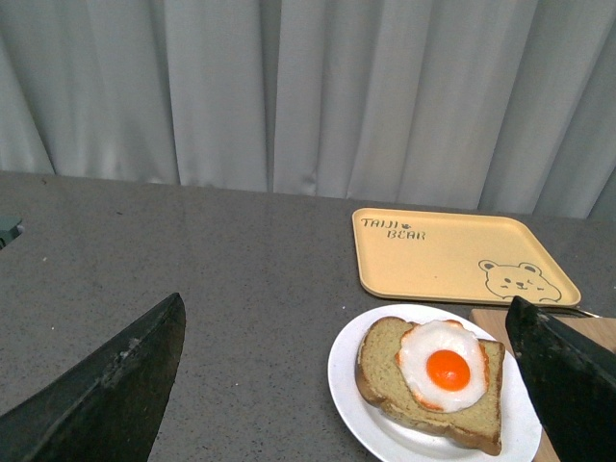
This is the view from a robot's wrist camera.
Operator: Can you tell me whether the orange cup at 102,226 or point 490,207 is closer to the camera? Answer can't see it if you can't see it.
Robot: can't see it
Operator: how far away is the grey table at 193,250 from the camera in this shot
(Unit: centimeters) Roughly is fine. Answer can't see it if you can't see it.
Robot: 58 centimetres
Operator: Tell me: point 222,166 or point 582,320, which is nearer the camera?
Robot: Point 582,320
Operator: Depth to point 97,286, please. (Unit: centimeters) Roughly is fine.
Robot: 50 centimetres
